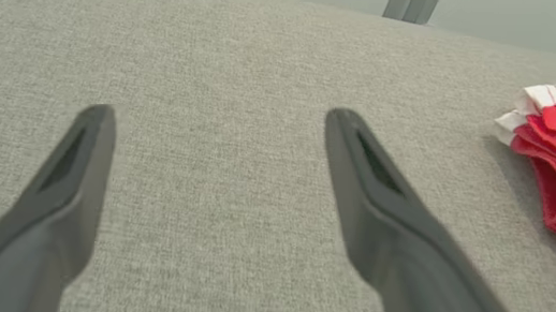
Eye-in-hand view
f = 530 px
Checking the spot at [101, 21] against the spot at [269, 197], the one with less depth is the spot at [269, 197].
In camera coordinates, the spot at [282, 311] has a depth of 208 millimetres.
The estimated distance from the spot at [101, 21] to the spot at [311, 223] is 188 millimetres.
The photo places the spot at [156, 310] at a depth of 192 millimetres.
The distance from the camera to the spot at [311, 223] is 242 millimetres.
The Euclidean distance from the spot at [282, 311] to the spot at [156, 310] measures 48 millimetres.
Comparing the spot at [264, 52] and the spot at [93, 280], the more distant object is the spot at [264, 52].
